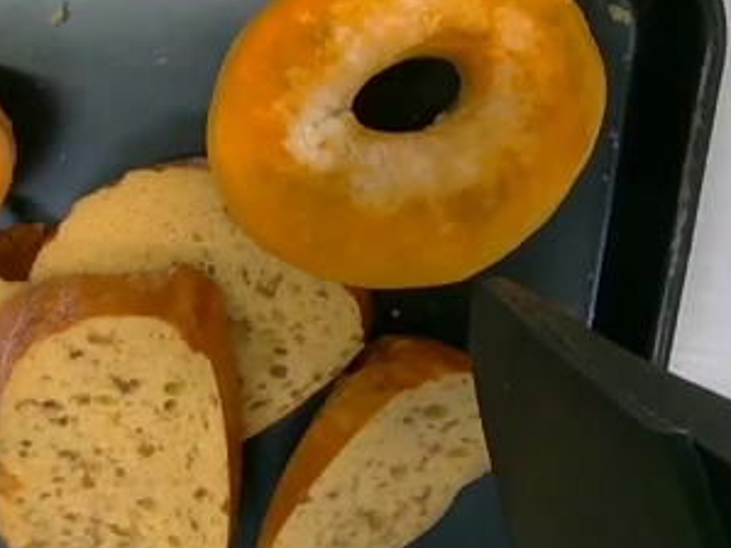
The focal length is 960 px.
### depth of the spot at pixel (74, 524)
Roughly 265 millimetres from the viewpoint.

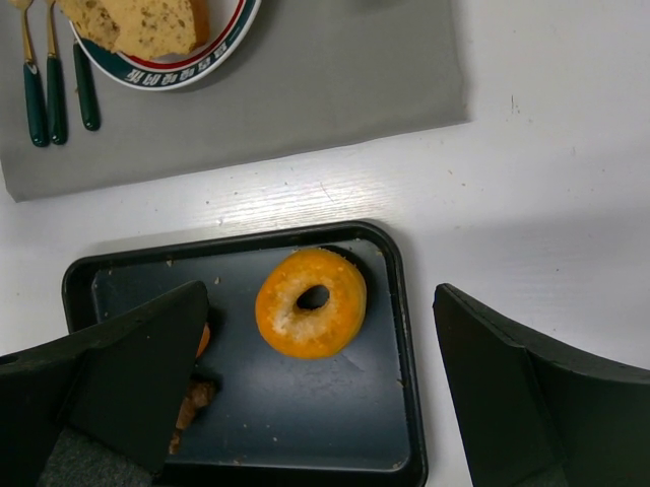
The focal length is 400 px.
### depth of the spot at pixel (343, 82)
Roughly 314 millimetres from the viewpoint.

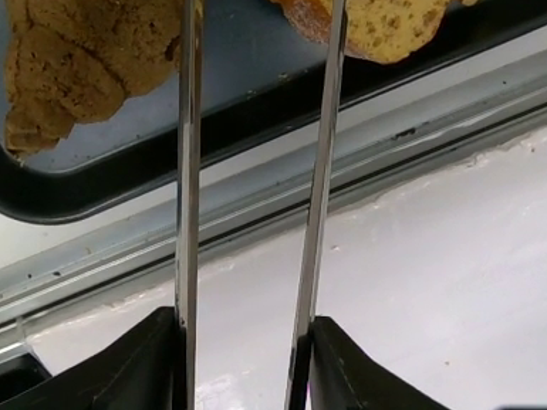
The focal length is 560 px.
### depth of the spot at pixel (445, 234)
Roughly 355 millimetres from the viewpoint.

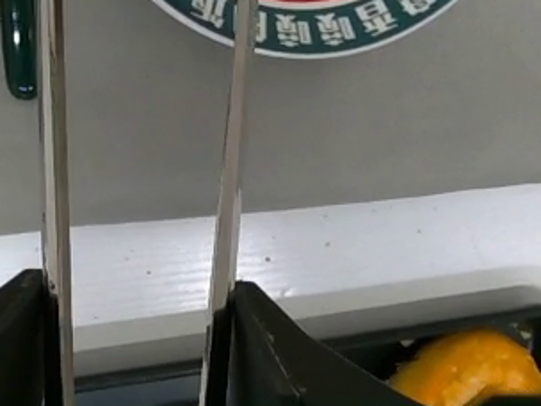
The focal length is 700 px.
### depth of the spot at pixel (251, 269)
Roughly 330 millimetres from the viewpoint.

